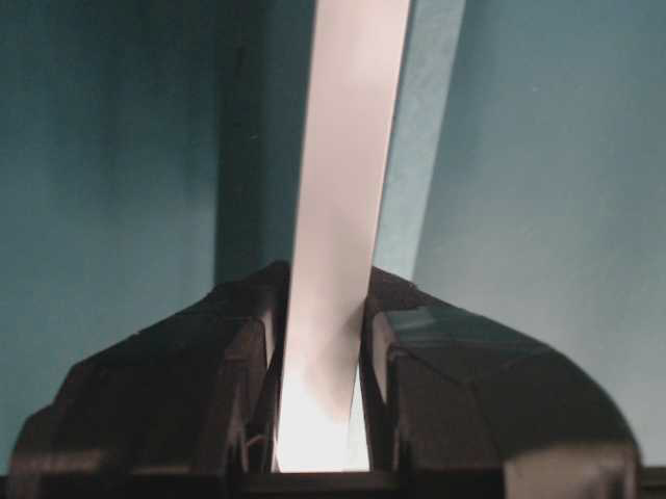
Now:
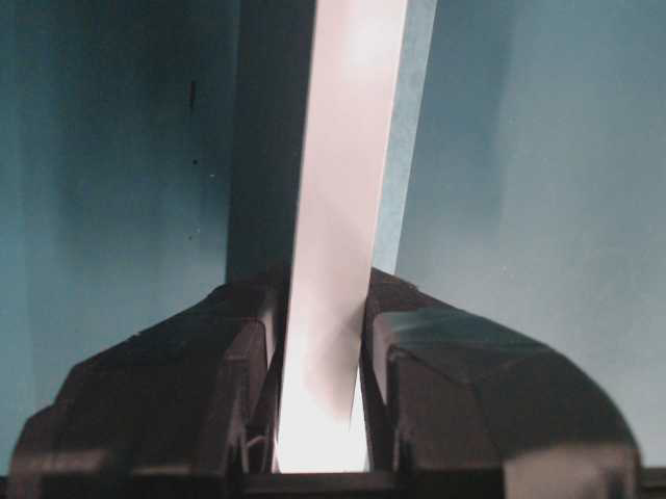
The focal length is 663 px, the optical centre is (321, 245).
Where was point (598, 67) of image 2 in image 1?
[616, 38]
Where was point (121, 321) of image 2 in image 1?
[165, 272]
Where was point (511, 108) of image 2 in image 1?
[533, 76]
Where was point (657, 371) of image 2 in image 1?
[663, 326]
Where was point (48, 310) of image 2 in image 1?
[98, 261]
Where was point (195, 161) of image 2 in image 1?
[237, 123]
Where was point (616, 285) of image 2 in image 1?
[627, 244]
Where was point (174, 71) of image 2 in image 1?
[221, 37]
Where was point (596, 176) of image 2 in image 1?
[611, 141]
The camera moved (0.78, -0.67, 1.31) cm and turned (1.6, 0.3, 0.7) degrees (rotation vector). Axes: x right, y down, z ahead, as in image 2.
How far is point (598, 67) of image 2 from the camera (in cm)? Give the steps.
Same point in image 1: (616, 38)
Lens distortion: small
With the camera's turn undone = (616, 38) rotated by (-1.6, -0.3, -0.7) degrees = (607, 55)
Parallax in y = 55 − 67 = -12 px
Pixels from centre = 55 − 245 = -190 px
Depth = (focal length × move down − pixels from centre × move ahead) / parallax = (663 × (-0.67) − (-190) × 1.31) / (-12) = (-444.21 − (-248.9)) / (-12) = -195.31 / (-12) = 16.3 cm
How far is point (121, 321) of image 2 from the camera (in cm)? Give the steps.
Same point in image 1: (165, 272)
Lens distortion: small
With the camera's turn undone = (165, 272) rotated by (-1.6, -0.3, -0.7) degrees = (162, 293)
Parallax in x = 162 − 121 = 41 px
Pixels from centre = 162 − 321 = -159 px
Depth = (focal length × move right − pixels from centre × move ahead) / parallax = (663 × 0.78 − (-159) × 1.31) / 41 = (517.14 − (-208.29)) / 41 = 725.43 / 41 = 17.7 cm
